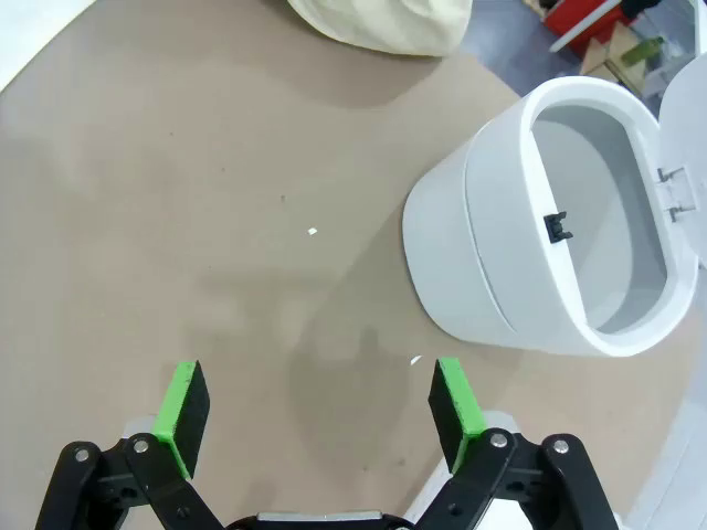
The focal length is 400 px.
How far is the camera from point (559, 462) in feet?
0.272

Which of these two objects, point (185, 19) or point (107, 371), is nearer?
point (107, 371)

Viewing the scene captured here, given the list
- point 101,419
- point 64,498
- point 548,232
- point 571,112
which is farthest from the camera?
point 101,419

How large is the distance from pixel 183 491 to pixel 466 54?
35.1 centimetres

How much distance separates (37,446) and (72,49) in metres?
0.292

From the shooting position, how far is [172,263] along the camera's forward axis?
0.228 metres

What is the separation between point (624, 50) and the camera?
3.704 ft

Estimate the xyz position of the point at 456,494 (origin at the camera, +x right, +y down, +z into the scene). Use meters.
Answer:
(0.022, 0.048, 0.077)

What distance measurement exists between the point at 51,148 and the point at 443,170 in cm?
26.5

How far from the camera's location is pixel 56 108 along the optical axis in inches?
8.38

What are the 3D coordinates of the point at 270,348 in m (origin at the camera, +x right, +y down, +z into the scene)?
(-0.052, 0.045, 0.238)

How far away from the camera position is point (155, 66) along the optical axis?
0.233 m

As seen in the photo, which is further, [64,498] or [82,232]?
[82,232]

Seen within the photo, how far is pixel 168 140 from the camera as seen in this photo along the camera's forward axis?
0.233m

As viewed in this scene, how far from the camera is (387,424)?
251mm

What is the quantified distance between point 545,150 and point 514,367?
6.17 inches

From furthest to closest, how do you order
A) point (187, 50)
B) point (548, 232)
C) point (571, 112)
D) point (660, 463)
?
point (660, 463) → point (187, 50) → point (571, 112) → point (548, 232)

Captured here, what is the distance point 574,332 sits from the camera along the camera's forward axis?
0.150 meters

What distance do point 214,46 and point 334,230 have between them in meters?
0.163

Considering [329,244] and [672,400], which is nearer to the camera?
[329,244]

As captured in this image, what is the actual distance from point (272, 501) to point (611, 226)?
0.284m

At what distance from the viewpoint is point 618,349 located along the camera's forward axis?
15.1cm

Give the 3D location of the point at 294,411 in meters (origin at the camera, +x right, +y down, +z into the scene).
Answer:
(-0.038, 0.085, 0.237)
